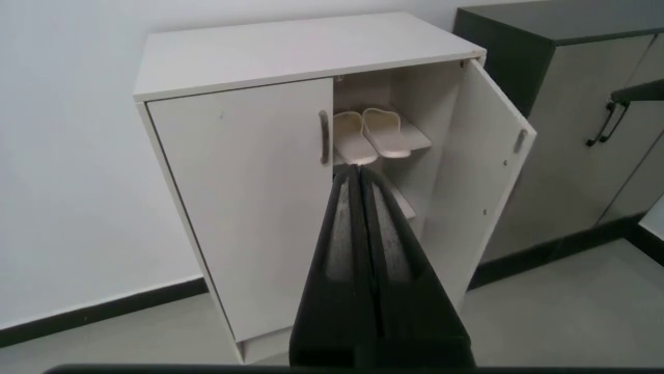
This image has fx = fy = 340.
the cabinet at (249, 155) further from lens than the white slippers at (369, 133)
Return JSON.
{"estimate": false}
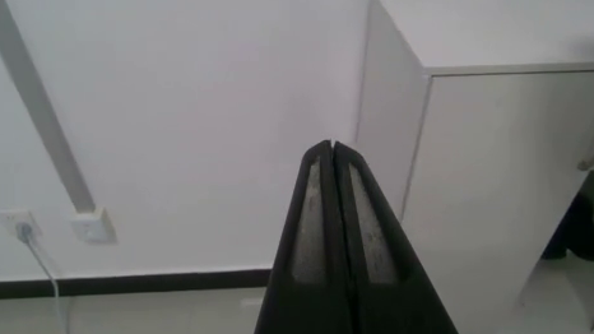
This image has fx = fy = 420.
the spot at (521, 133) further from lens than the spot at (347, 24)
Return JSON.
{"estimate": false}
